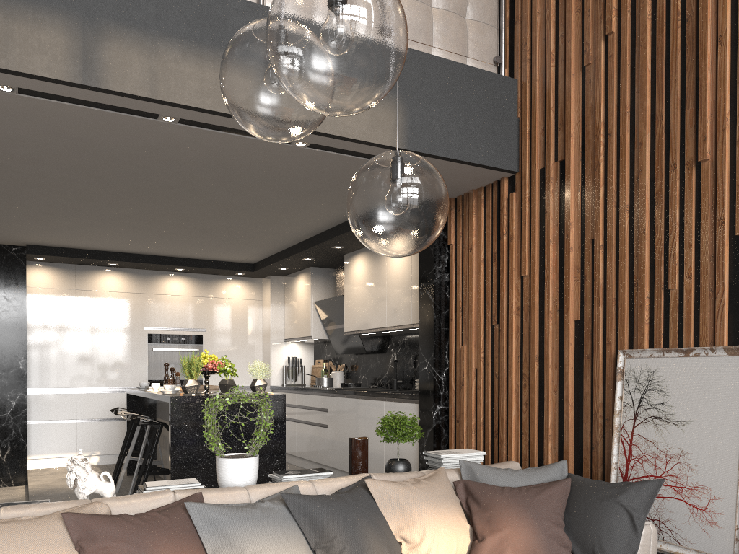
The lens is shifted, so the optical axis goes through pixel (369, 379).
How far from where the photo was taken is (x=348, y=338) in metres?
6.95

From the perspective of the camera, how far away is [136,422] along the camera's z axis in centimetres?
507

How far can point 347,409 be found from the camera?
20.0 feet

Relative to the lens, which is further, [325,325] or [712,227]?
[325,325]

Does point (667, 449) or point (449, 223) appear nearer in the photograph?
point (667, 449)

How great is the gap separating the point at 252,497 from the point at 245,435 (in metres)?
2.11

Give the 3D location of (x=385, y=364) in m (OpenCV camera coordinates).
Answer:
(0.16, -0.16, 6.66)

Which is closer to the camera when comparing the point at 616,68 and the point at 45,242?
the point at 616,68

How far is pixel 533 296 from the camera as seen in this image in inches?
158

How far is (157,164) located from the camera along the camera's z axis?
401 centimetres

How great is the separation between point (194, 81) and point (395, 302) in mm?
2872

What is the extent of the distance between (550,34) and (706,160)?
146 centimetres

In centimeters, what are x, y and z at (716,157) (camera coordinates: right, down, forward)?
(164, -105, 298)

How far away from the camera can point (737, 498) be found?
110 inches

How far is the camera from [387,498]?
2924mm

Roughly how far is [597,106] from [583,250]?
2.62 ft

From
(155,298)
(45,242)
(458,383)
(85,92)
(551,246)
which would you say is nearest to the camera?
(85,92)

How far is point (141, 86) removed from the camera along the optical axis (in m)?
3.01

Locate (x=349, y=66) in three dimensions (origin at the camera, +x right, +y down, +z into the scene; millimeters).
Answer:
(-31, -490, 988)

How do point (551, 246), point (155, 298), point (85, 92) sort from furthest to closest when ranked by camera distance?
point (155, 298), point (551, 246), point (85, 92)

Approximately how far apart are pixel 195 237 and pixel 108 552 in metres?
4.50

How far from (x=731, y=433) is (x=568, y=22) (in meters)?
2.55

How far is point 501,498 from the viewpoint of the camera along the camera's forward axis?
3.06 metres
